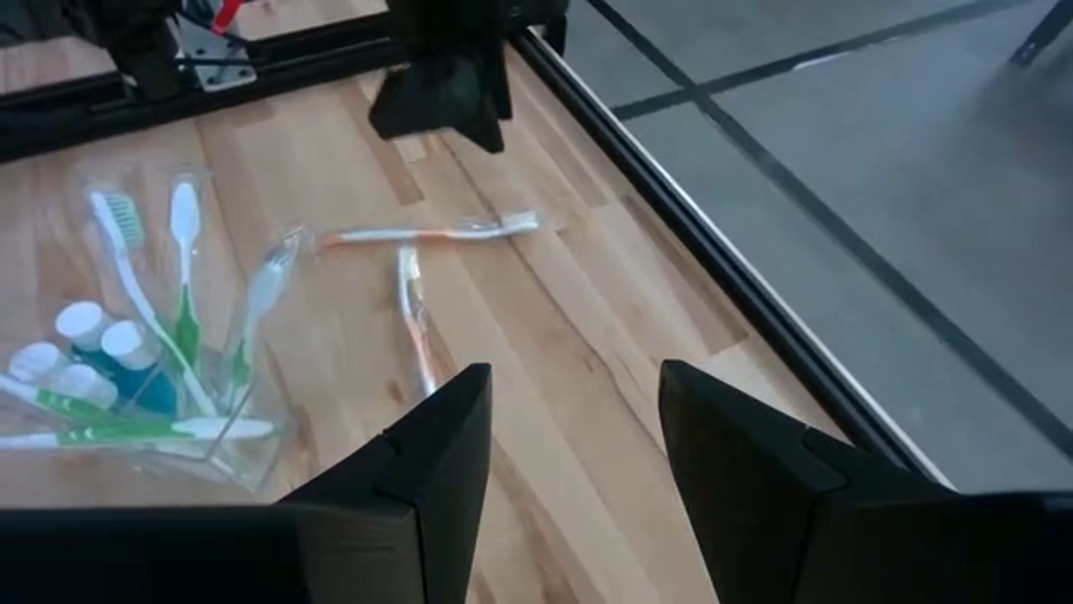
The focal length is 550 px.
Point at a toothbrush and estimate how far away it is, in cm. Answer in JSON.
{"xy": [185, 195], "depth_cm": 28.1}
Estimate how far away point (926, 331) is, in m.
1.486
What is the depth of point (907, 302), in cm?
153.6
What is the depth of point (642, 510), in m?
0.359
